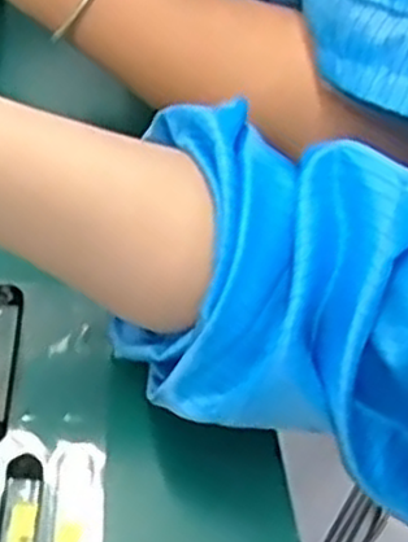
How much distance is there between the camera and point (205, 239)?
333 mm

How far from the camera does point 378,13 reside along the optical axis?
1.156 ft

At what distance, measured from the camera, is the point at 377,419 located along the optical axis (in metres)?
0.358

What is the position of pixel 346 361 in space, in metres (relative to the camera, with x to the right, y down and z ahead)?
(0.047, 0.031, 0.319)

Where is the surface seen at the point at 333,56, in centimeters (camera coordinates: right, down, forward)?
(5.0, -8.4, 37.3)

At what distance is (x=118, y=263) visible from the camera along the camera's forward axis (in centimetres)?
33.8

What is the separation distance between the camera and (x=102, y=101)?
0.526 m

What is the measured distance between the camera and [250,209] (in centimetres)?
33.1

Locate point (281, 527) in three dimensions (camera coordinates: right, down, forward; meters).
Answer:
(0.031, 0.103, 0.374)

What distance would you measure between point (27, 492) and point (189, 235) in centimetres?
12.5

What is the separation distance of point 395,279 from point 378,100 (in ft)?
0.239

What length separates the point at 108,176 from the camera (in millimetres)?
331

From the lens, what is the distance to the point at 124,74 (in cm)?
44.9

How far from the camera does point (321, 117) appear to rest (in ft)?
1.297
